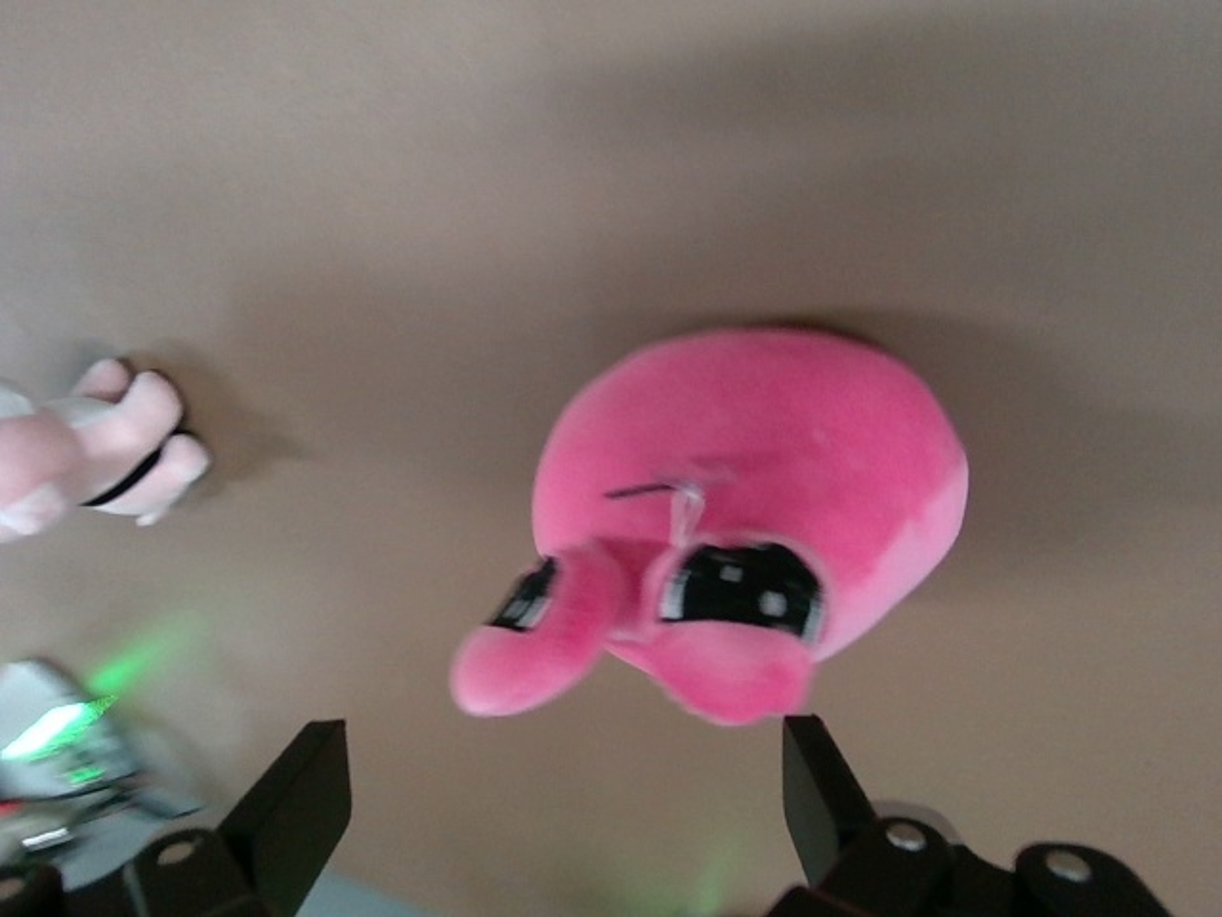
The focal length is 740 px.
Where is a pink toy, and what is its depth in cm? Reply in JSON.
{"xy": [745, 516], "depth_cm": 23.6}
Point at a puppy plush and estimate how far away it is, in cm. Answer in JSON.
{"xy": [96, 451], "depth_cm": 52.5}
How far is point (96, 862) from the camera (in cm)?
104.4
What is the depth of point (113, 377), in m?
0.570
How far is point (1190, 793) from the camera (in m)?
0.372
